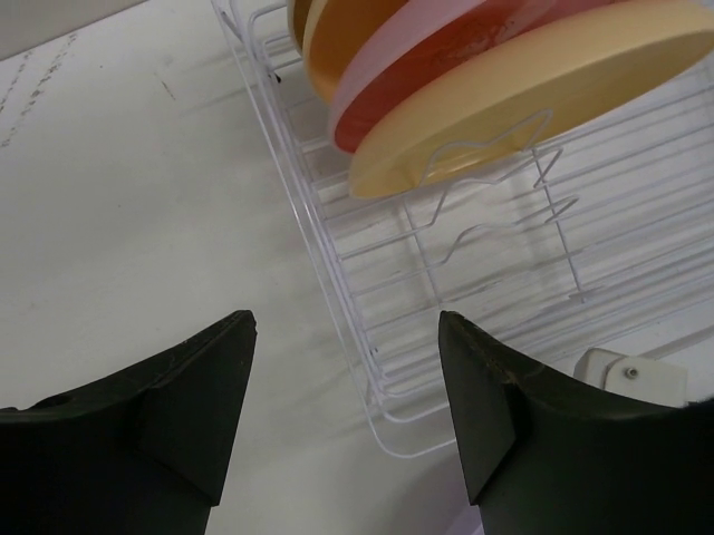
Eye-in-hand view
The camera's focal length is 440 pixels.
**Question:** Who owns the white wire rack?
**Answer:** Can't tell from the photo.

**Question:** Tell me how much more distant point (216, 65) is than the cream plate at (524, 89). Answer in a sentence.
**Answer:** The difference in camera distance, point (216, 65) minus the cream plate at (524, 89), is 17.0 cm.

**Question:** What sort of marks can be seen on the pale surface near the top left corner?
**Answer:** There are dark, broken streaks running in rough lines.

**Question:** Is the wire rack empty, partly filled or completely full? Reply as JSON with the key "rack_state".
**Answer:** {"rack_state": "partly filled"}

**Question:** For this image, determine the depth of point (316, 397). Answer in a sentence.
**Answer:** The camera's distance to point (316, 397) comes out to 36.0 cm.

